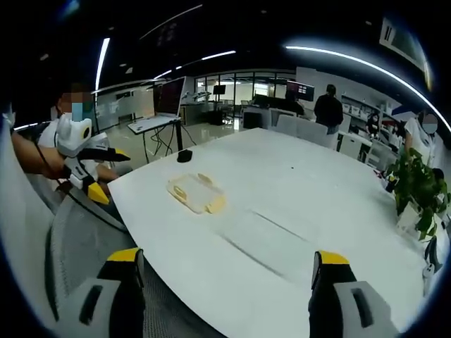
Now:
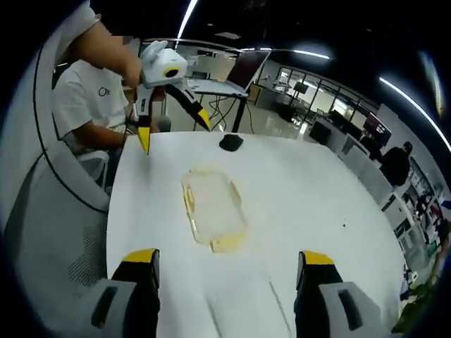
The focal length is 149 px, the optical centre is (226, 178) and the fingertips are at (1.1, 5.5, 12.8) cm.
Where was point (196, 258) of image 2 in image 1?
[202, 221]
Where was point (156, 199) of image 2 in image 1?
[156, 206]
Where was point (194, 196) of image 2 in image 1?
[183, 190]
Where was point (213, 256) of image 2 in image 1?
[211, 216]
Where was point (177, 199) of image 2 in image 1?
[169, 199]
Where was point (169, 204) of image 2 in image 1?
[166, 204]
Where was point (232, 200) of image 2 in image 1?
[204, 184]
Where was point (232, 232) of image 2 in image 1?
[216, 199]
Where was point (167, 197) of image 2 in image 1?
[161, 202]
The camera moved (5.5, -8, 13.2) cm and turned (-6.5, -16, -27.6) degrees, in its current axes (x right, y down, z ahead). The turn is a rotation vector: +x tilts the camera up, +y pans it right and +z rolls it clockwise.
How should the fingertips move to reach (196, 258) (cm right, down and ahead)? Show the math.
In image 1: (202, 221)
Lens distortion: too large to triangulate
Estimated depth: about 21.1 cm
Right of the camera: about -4.7 cm
Down from the camera: about 13.0 cm
From the fingertips = (right, down, depth) - fingertips = (-4.7, 13.0, 21.1) - (1.1, 5.5, 12.8) = (-5.8, 7.5, 8.3) cm
Between the fingers? no
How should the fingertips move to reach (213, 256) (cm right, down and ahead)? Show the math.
In image 1: (211, 216)
Lens distortion: too large to triangulate
Estimated depth: about 22.1 cm
Right of the camera: about -2.2 cm
Down from the camera: about 13.0 cm
From the fingertips = (right, down, depth) - fingertips = (-2.2, 13.0, 22.1) - (1.1, 5.5, 12.8) = (-3.3, 7.5, 9.3) cm
Between the fingers? no
